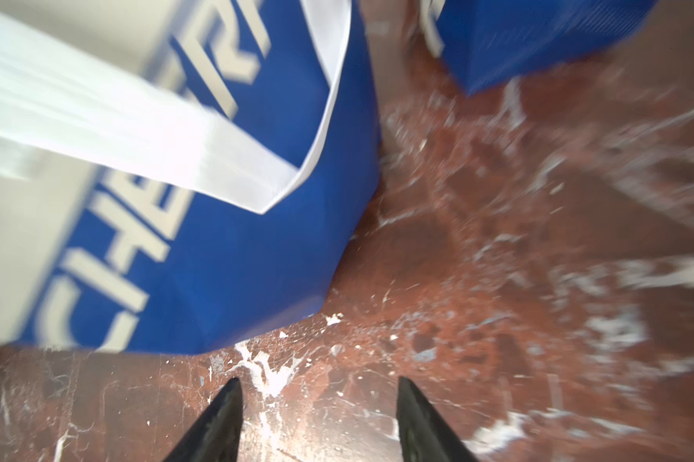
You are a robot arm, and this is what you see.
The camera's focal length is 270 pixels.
The end effector points straight at the white strap @ 33,92 after shifting 0.07 meters left and 0.09 meters up.
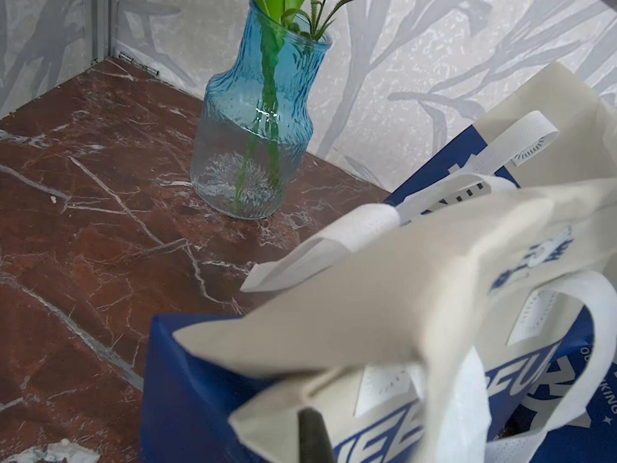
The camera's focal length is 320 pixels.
The end effector points straight at the vase after shifting 0.04 meters left and 0.04 meters up.
